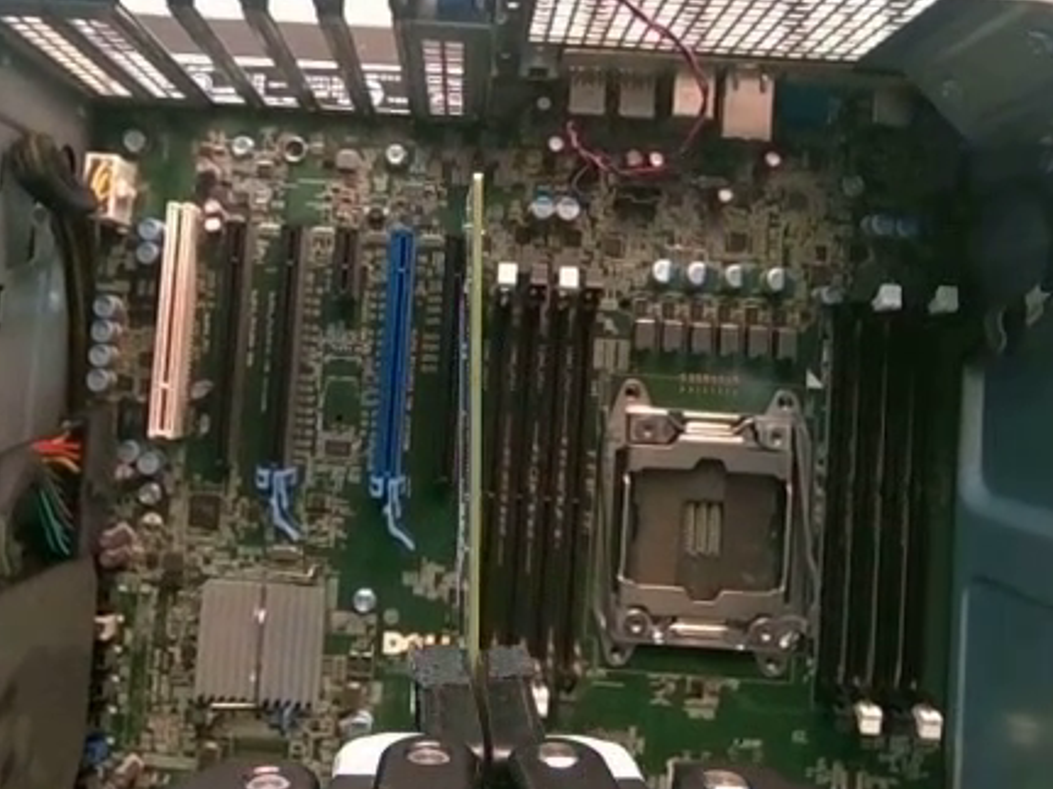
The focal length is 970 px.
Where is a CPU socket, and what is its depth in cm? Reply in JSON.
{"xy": [704, 536], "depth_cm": 34.8}
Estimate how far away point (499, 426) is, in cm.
35.3
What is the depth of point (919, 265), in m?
0.35
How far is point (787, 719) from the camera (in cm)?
34.5
